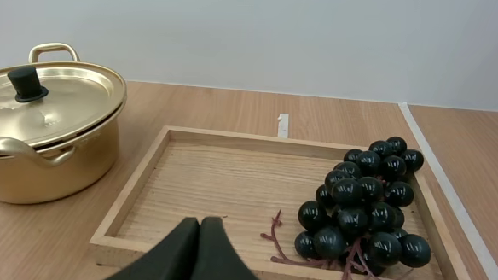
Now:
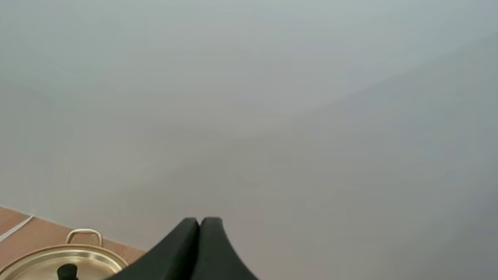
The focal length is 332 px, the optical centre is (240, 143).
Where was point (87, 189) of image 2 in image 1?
[54, 22]
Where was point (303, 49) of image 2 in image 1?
out of view
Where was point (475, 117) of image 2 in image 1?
out of view
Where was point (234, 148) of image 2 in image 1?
out of view
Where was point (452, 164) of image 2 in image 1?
out of view
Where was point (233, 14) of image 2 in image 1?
out of view
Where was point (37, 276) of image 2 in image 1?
out of view
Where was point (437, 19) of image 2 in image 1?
out of view
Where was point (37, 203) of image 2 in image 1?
[6, 57]
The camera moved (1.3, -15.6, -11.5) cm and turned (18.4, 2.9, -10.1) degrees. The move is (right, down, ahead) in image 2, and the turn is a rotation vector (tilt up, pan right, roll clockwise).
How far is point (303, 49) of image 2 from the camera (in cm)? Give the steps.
Same point in image 1: out of view, so can't triangulate
Depth by eye ~ 47.2 cm
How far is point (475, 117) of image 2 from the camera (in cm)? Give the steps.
Same point in image 1: out of view, so can't triangulate
Depth by eye ~ 45.8 cm
